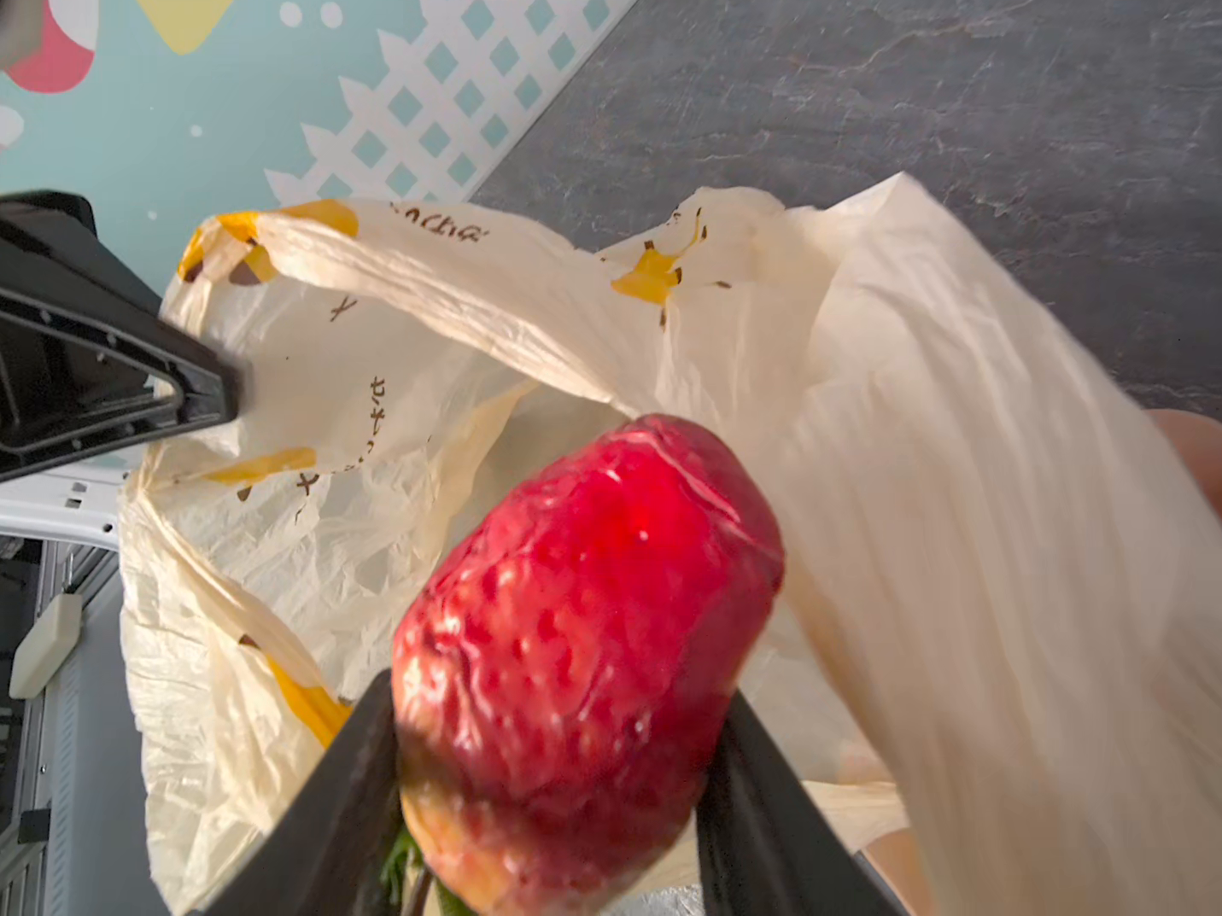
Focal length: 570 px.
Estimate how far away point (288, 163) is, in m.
0.62
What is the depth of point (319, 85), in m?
0.59
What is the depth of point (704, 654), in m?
0.08
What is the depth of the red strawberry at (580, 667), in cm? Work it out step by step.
Actual size: about 4.6 cm
Edges: (413, 603), (723, 722)
Apparent size = sqrt((723 - 413)^2 + (722 - 603)^2) = 332 px
Depth = focal length * actual size / apparent size = 570 * 4.6 / 332 = 7.9 cm
